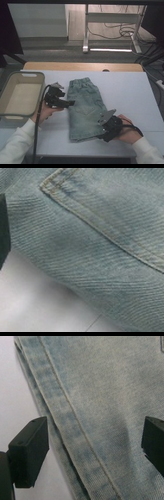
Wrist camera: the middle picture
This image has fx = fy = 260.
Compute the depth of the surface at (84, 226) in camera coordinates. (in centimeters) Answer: 14.9 cm
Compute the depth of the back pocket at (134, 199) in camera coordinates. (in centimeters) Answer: 15.8 cm
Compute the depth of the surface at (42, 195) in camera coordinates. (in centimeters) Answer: 14.7 cm
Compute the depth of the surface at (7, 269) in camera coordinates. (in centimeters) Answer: 17.2 cm
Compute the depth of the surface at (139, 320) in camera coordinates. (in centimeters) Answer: 15.0 cm
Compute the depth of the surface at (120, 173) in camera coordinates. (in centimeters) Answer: 16.8 cm
